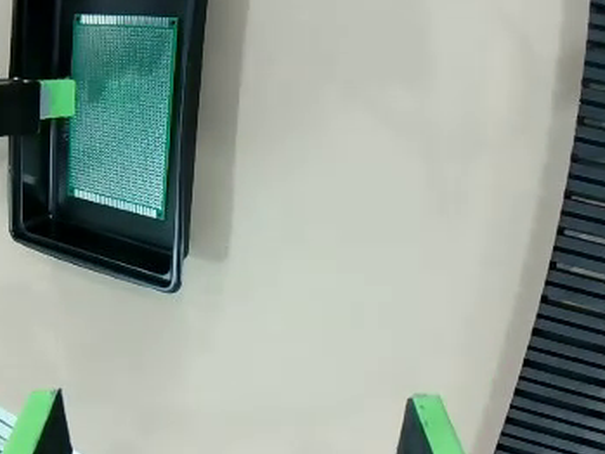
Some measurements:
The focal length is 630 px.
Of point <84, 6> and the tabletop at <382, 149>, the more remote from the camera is point <84, 6>.
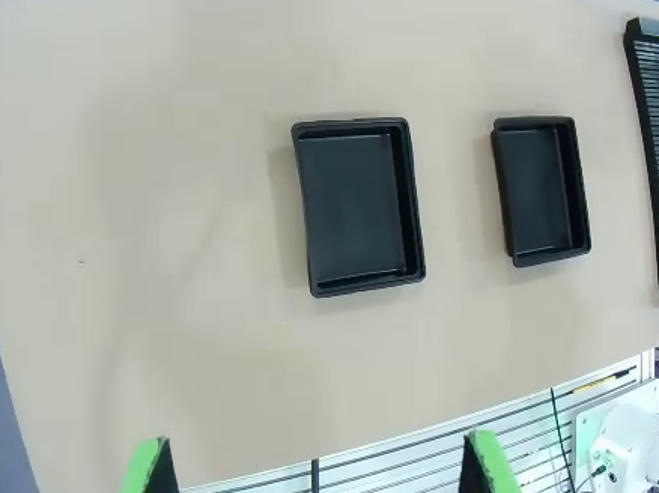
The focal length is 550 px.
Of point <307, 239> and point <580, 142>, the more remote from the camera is point <580, 142>.
